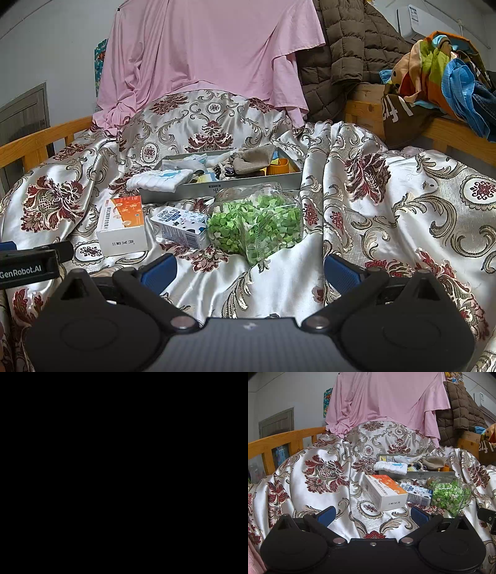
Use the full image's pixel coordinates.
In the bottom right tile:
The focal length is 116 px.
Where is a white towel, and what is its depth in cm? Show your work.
Location: (391, 467)
Edge pixels: (375, 464), (407, 469)
Size in the image = sqrt((407 - 375)**2 + (469 - 464)**2) = 32 px
Physical size ~ 11.2 cm
Depth = focal length * physical size / size in the image = 116 * 11.2 / 32 = 40.6 cm
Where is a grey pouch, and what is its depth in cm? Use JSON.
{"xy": [432, 463], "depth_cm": 46.8}
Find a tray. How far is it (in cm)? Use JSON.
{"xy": [426, 474], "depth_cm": 42.2}
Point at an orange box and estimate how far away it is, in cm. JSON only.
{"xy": [384, 491], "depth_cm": 27.4}
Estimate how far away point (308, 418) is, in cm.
111.7
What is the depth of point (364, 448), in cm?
64.9
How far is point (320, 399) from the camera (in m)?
1.023
